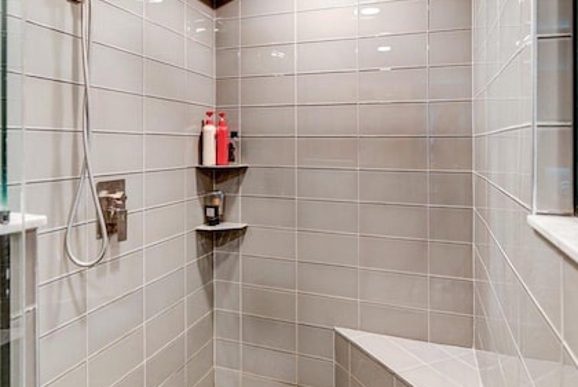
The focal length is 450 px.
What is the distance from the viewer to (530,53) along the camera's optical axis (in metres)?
1.00

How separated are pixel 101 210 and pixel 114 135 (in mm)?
303

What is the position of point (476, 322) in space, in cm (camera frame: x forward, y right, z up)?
(201, 84, -58)

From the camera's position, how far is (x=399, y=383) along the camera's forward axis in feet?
6.00

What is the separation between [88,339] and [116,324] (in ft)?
0.51

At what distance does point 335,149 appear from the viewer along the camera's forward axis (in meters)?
2.30

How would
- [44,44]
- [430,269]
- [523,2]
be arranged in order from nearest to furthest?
[523,2] < [44,44] < [430,269]

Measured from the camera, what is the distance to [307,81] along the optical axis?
233cm

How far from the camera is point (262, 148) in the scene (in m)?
2.41

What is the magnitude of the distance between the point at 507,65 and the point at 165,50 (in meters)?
1.42

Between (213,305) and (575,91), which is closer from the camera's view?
(575,91)

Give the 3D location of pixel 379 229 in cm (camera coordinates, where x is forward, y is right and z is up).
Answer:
(224, 44, -18)

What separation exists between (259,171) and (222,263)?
551 millimetres

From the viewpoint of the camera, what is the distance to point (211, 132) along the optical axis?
2313 millimetres

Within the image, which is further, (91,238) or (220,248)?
(220,248)

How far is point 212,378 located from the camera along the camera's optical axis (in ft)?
8.08

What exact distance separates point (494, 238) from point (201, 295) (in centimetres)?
149

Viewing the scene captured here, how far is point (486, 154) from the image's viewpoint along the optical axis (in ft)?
5.62

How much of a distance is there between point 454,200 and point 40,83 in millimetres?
1738

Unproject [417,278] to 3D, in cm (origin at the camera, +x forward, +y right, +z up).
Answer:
(218, 62, -41)

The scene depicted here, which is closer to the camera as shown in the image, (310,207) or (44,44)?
(44,44)

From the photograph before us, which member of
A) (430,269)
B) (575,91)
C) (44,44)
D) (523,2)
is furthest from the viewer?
(430,269)

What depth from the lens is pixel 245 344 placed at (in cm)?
243
